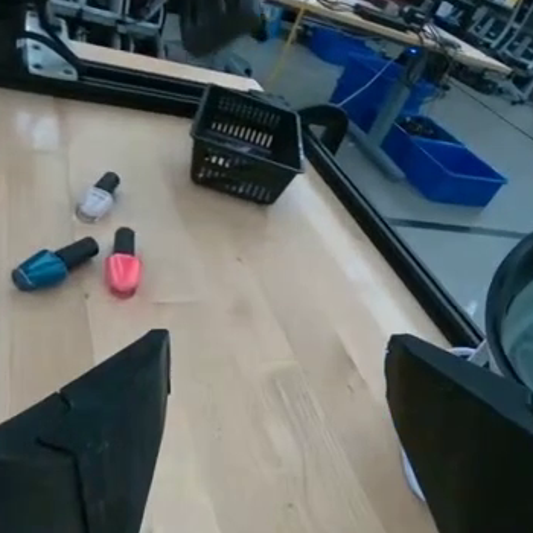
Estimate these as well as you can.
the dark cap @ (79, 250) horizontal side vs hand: Left.
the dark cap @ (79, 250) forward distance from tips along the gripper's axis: 8.9 in.
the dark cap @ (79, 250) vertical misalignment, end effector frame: Down 2.0 in.
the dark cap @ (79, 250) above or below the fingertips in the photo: Above.
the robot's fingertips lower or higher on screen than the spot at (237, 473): Higher.
